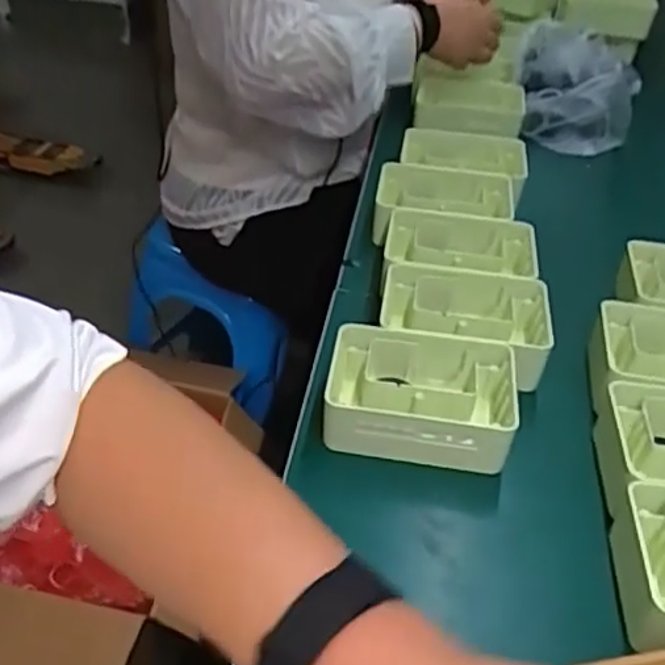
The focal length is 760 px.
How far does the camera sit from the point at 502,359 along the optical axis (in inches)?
24.64

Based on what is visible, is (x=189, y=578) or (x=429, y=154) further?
(x=429, y=154)

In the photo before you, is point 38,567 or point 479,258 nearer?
point 479,258

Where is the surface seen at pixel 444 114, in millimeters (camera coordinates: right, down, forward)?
(144, -282, 1036)

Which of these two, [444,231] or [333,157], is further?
[333,157]

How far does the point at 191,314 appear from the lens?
137.8cm

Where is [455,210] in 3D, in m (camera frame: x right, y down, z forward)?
(0.127, -0.126, 0.824)

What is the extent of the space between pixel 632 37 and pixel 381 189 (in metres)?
0.72

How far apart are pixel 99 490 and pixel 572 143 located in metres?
0.88

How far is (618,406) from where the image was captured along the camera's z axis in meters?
0.60

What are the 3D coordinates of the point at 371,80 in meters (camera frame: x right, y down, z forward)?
(0.048, -0.320, 1.011)

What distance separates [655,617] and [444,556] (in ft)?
0.44

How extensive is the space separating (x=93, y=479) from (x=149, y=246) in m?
1.02

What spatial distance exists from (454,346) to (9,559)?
2.299 feet

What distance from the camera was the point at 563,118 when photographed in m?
1.06

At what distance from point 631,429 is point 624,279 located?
21.4 centimetres

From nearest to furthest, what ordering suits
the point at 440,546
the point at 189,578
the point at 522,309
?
the point at 189,578, the point at 440,546, the point at 522,309

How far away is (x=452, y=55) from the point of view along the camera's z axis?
3.872 ft

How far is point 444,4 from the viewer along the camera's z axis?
1.06 metres

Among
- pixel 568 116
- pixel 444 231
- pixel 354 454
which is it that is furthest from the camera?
pixel 568 116

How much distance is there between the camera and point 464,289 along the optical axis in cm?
72.1

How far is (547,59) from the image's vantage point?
3.903ft

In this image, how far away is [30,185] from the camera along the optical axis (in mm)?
2396
